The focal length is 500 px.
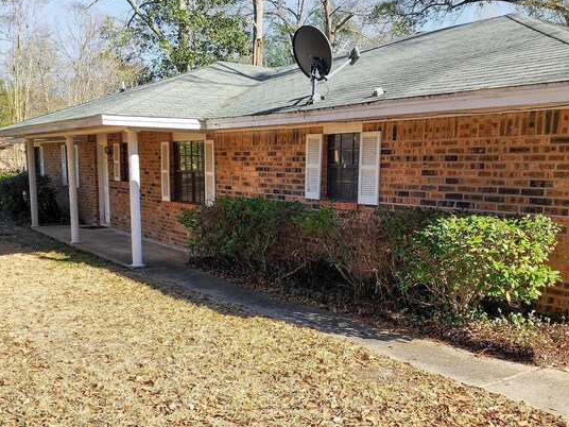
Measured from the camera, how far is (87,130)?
364 inches

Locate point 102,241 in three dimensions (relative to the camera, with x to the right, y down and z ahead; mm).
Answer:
(-4068, 626, 11280)

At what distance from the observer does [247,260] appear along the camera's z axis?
305 inches

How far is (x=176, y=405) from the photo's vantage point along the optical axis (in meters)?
3.68

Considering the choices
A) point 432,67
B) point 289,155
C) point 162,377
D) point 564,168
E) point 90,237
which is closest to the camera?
point 162,377

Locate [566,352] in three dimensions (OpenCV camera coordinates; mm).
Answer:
(2516, 1235, 4514)

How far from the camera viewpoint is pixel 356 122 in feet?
22.9

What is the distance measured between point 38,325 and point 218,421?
3108 mm

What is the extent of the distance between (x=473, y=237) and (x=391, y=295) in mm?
1592

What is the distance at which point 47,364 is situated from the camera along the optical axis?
4455 millimetres

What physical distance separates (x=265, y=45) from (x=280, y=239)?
2490 cm

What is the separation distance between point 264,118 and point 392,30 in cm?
1612

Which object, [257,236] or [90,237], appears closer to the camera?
[257,236]

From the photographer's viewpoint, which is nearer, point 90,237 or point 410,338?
point 410,338

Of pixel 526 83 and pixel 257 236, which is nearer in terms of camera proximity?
pixel 526 83

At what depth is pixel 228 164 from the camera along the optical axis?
9.32 metres

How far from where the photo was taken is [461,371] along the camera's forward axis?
4.28 metres

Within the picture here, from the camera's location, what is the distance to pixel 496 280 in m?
4.64

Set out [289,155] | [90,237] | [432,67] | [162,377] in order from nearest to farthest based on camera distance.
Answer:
[162,377], [432,67], [289,155], [90,237]

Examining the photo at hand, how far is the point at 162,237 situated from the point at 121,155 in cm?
263

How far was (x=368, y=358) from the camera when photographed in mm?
4577

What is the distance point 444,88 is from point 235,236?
3.70 m

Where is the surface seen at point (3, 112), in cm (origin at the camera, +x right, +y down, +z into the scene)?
(-1961, -709, 3511)
